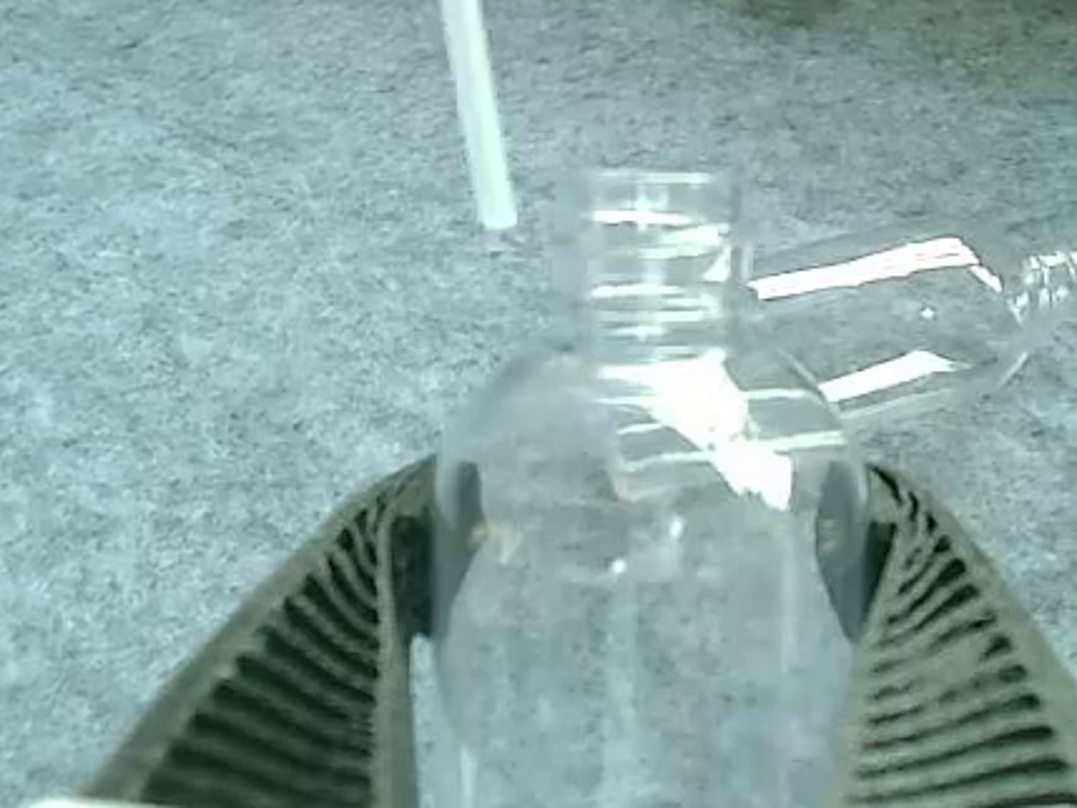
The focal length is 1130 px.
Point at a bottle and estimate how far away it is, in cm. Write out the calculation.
Pixel: (651, 490)
Edges: (438, 521), (864, 521)
Size in pixels = 864 − 438 = 426 px
True size ≈ 4.1 cm
Depth = focal length × true size / size in pixels = 1130 × 4.1 / 426 = 10.9 cm
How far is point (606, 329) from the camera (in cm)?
10.5
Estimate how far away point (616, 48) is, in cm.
37.9
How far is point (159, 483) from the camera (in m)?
0.260
